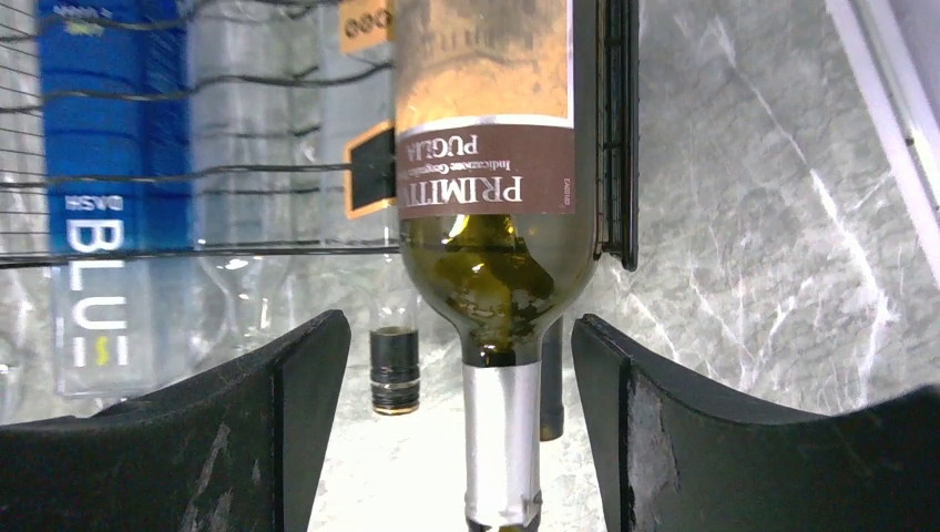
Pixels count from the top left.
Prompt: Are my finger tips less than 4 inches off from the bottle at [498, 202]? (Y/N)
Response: Y

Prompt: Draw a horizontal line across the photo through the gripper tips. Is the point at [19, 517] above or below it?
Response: below

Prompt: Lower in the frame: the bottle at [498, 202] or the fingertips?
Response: the fingertips

